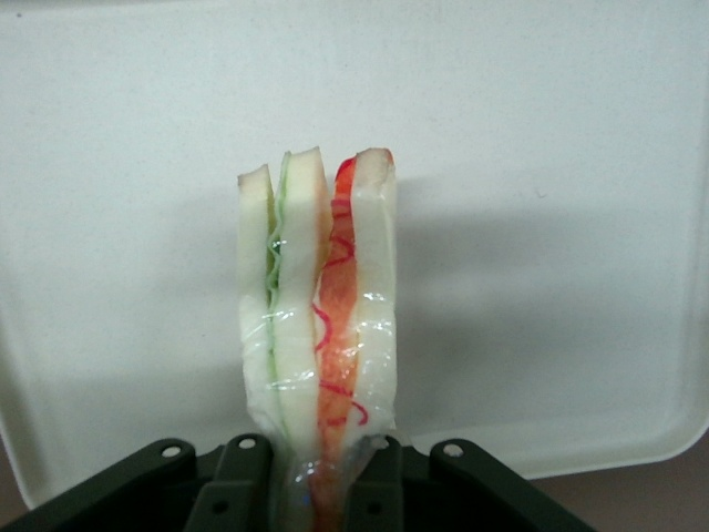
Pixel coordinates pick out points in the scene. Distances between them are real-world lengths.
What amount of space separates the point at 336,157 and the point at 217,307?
0.095m

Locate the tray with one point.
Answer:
[554,166]

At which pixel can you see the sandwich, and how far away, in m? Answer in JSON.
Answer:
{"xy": [322, 334], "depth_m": 0.120}

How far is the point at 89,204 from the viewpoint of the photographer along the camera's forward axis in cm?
20.0

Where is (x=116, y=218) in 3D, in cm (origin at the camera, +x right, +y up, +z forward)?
(-11.4, 2.5, 20.3)

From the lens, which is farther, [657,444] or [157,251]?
[657,444]

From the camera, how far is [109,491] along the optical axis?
0.097 metres

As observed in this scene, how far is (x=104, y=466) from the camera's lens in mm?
233

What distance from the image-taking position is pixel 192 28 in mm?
186

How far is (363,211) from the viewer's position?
4.98 inches

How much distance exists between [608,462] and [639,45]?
0.229 m

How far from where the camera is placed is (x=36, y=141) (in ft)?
0.628

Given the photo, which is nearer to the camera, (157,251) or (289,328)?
(289,328)

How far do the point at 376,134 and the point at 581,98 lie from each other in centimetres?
10.1

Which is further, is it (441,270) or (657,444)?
(657,444)

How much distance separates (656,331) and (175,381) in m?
0.266

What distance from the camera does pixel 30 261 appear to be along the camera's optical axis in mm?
204

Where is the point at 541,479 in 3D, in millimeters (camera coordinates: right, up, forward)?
(111, -125, 258)

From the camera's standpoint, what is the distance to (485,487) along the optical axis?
9.7 cm
